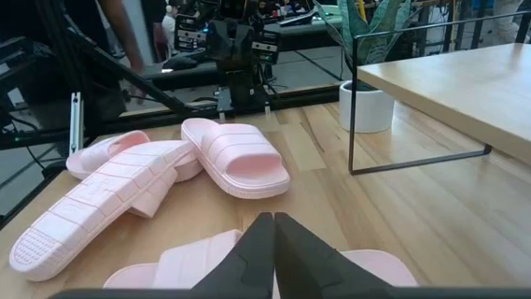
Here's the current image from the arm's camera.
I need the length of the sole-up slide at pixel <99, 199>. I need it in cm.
23.1 centimeters
